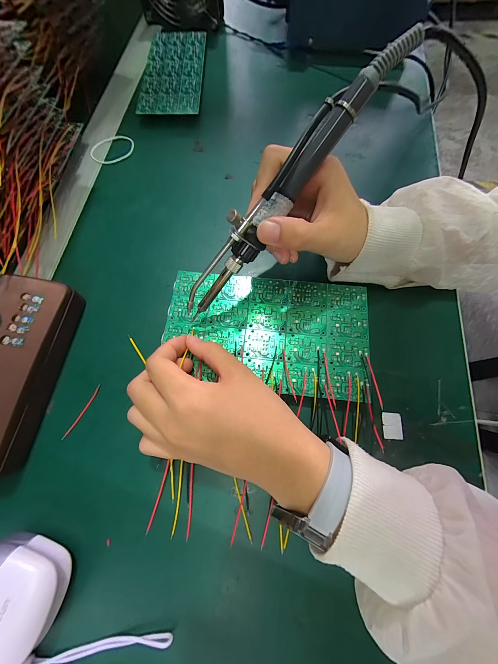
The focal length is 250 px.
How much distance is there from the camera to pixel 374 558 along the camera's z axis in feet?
0.420

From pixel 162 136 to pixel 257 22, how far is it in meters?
0.261

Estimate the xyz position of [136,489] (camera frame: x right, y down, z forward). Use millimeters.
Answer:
(-85, 119, 187)

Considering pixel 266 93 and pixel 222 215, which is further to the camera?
pixel 266 93

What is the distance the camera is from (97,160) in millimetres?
296

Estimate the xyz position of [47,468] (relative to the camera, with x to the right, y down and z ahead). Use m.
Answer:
(-0.157, 0.107, 0.193)

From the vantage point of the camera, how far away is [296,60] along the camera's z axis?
0.362 meters

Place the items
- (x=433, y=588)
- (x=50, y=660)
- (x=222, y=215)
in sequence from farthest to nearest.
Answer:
(x=222, y=215)
(x=50, y=660)
(x=433, y=588)

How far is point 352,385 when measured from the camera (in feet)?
0.652

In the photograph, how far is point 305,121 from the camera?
322mm

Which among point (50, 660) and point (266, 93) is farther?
point (266, 93)

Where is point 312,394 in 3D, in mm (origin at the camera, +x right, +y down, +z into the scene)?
(51, 50, 197)

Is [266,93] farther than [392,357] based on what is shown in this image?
Yes

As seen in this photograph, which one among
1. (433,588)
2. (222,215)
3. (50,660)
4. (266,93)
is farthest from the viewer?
(266,93)

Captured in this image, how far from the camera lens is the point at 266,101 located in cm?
34.5

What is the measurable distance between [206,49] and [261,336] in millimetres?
446

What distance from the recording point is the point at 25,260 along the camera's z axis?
24.8cm

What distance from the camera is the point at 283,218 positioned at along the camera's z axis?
160 mm

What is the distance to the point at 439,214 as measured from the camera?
19.3 cm

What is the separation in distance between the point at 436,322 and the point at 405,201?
0.115m

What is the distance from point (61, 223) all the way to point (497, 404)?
56.0 cm

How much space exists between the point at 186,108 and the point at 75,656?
50.9 centimetres

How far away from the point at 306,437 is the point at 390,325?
0.478 feet
